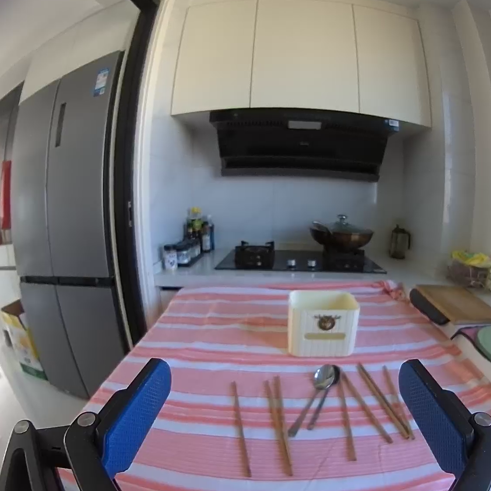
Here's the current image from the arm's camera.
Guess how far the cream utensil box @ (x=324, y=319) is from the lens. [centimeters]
about 59.7 centimeters
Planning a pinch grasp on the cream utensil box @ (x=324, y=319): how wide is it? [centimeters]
about 16.0 centimeters
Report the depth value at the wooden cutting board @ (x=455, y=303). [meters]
about 0.755 meters
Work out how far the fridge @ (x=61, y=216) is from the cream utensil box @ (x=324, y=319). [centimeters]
about 122.2 centimeters
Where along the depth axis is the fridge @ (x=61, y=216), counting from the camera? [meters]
about 0.907 meters
